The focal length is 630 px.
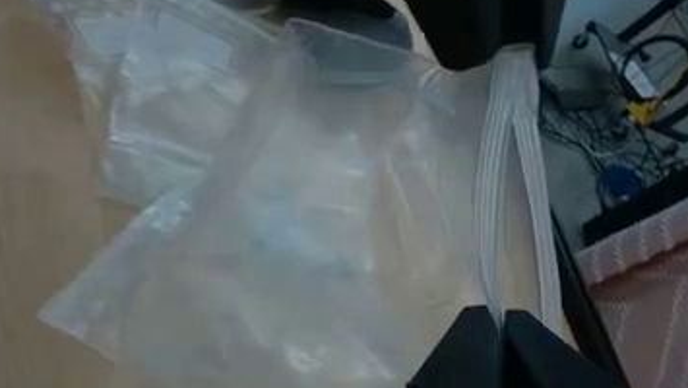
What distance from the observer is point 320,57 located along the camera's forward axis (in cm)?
42.8

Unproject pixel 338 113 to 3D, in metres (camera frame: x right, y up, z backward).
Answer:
(-0.002, 0.052, -0.421)

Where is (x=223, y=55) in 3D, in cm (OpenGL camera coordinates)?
(-7.0, 8.3, -39.7)

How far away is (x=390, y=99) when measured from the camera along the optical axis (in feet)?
1.430

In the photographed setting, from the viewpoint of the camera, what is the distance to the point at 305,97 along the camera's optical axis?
16.38 inches

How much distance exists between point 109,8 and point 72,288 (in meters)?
0.163

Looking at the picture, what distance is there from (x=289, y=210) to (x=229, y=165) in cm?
4.1

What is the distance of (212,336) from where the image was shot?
302 mm

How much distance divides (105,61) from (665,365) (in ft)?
3.282

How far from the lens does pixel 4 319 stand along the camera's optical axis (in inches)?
10.12

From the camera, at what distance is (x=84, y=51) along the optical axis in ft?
1.115

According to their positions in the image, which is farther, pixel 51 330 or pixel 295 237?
pixel 295 237

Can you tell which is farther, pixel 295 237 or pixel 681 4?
pixel 681 4

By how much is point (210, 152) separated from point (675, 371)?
37.53 inches

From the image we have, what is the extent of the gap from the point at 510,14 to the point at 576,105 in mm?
2599

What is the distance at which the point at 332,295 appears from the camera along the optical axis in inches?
14.00

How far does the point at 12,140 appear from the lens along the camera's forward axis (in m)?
0.295

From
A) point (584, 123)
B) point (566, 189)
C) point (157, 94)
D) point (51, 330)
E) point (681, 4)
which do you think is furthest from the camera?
point (681, 4)

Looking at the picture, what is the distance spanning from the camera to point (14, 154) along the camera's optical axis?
11.53 inches

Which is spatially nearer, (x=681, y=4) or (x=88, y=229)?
(x=88, y=229)

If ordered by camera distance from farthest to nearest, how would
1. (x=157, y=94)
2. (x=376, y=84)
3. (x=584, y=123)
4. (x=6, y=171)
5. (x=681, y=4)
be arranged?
(x=681, y=4), (x=584, y=123), (x=376, y=84), (x=157, y=94), (x=6, y=171)

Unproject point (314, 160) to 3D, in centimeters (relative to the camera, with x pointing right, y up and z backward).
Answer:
(-1.6, 2.0, -39.8)

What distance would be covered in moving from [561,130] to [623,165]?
1.200 feet
